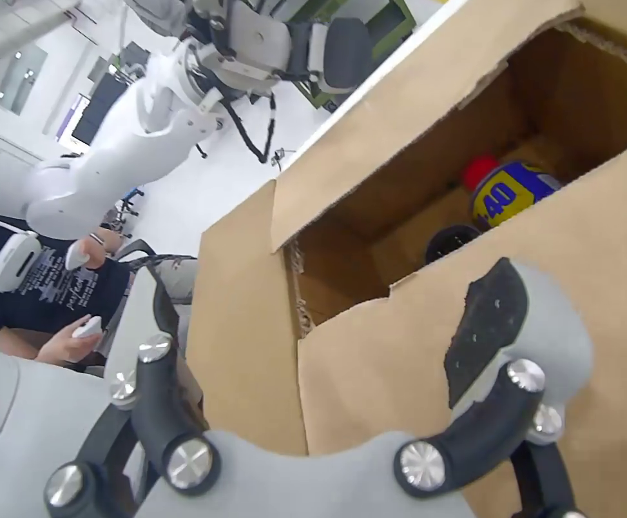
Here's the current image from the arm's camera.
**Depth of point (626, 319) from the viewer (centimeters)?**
Around 9.4 cm.

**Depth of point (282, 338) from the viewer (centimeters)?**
Around 21.4 cm.

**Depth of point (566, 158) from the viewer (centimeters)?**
Around 26.0 cm.

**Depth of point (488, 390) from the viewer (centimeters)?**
Around 6.9 cm.

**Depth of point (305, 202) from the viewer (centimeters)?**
Around 25.2 cm.

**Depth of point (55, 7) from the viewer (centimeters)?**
Around 470.2 cm.

